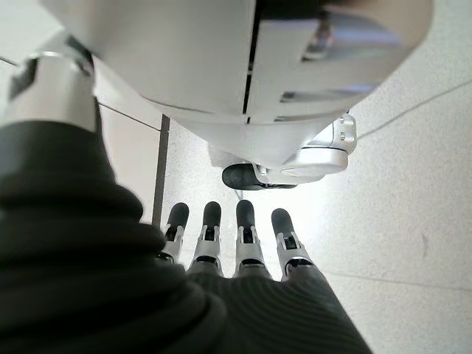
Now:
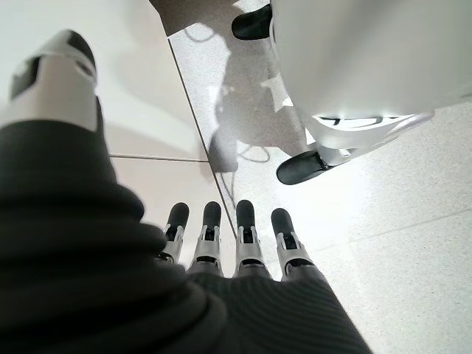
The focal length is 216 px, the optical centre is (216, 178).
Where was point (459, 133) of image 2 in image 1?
[386, 202]
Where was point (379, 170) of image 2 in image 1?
[305, 205]
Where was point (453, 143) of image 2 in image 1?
[377, 208]
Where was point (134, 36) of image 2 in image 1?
out of view
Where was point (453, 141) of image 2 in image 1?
[377, 207]
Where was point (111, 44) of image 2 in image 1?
out of view
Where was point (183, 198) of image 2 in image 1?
hidden
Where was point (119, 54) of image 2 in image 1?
out of view
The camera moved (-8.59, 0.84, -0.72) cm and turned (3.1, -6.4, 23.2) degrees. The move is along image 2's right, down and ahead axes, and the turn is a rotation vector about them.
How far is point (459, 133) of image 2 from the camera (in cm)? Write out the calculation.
In image 1: (386, 202)
Lens distortion: too large to triangulate
Depth ≈ 41.7 cm
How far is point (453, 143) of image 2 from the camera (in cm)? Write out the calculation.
In image 1: (377, 208)
Lens distortion: too large to triangulate
Depth ≈ 41.9 cm
